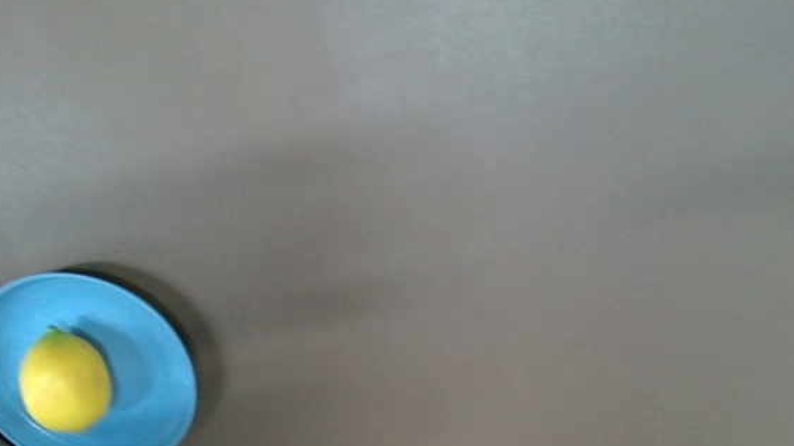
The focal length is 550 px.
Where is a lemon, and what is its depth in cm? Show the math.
Location: (63, 379)
Edges: (29, 350), (101, 417)
Size in the image = √((101 - 29)² + (417 - 350)²) = 98 px
True size ≈ 7.8 cm
Distance from the camera = focal length × true size / size in the image = 550 × 7.8 / 98 = 43.8 cm
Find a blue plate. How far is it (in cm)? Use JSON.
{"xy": [148, 421], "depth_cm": 49.5}
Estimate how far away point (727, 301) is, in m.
0.465
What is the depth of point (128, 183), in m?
0.435
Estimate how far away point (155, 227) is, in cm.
44.7
